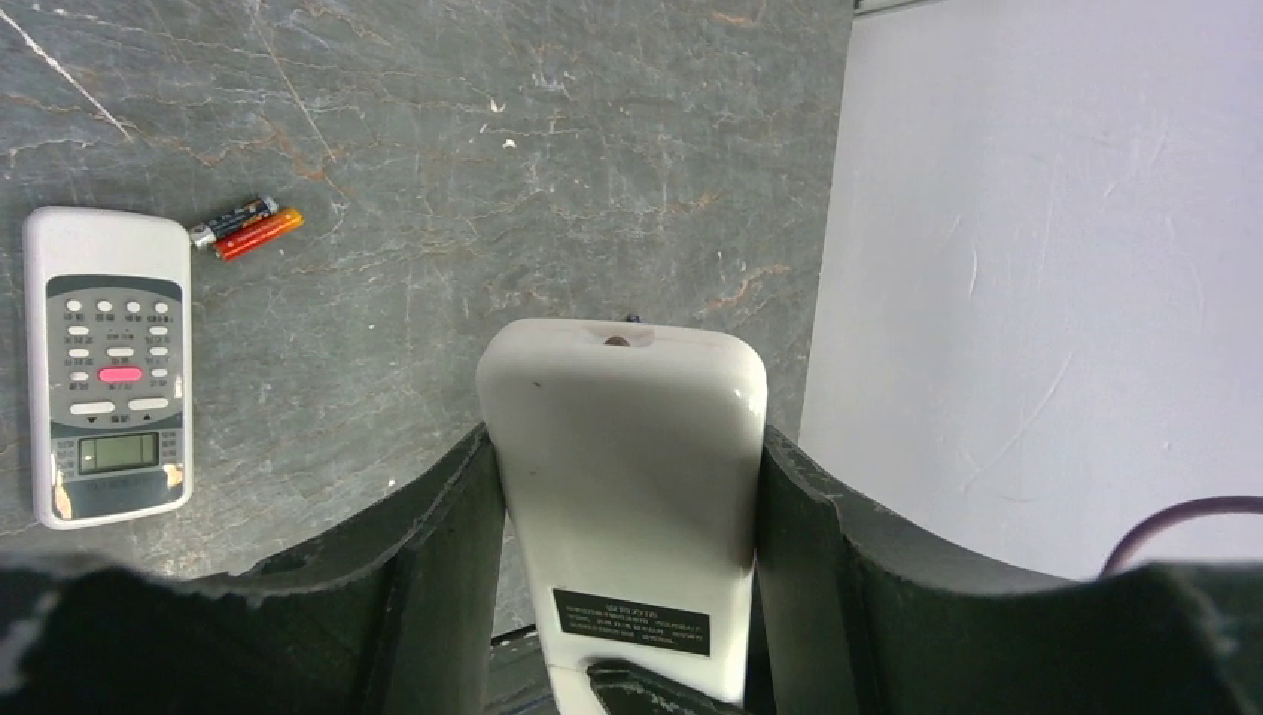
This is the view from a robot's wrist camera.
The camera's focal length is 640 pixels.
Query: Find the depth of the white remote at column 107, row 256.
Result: 264 mm
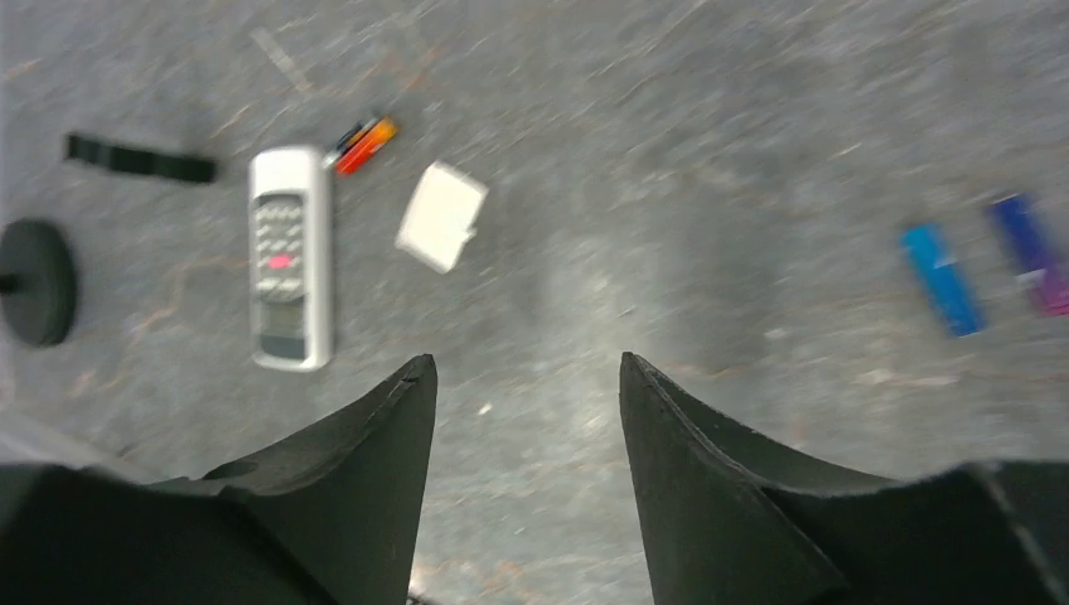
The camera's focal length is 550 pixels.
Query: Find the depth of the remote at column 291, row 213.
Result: 322 mm
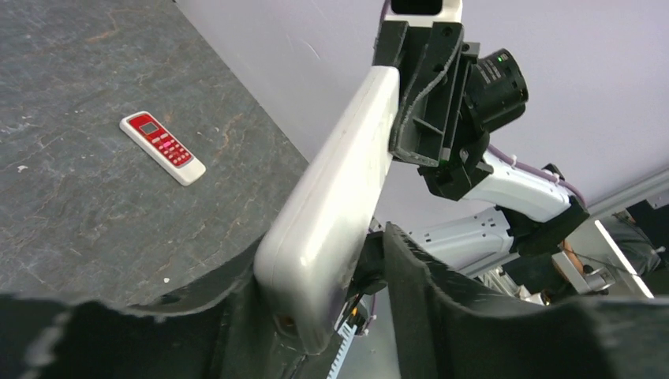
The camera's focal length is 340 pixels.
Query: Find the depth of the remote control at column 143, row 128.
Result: 512 mm
